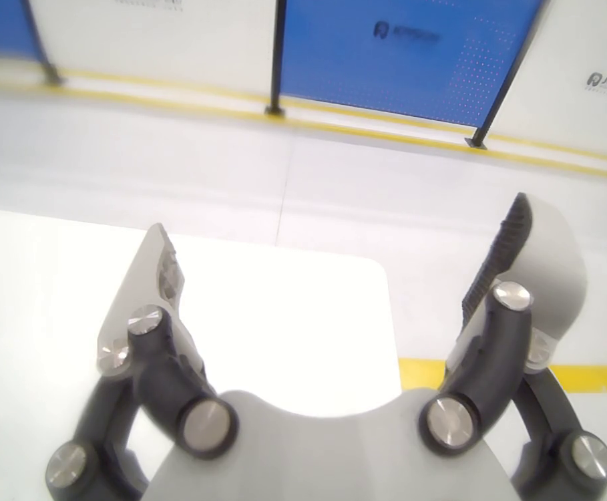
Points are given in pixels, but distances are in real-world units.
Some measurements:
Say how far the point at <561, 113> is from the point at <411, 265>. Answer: 177cm
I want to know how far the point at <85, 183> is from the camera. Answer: 149cm
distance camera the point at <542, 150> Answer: 210cm
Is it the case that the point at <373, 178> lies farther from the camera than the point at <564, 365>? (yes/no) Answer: yes
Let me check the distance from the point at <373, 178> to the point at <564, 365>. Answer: 115cm
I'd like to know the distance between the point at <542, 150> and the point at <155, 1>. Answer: 273cm
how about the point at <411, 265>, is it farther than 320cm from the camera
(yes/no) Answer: no
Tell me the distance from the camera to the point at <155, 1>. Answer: 169cm
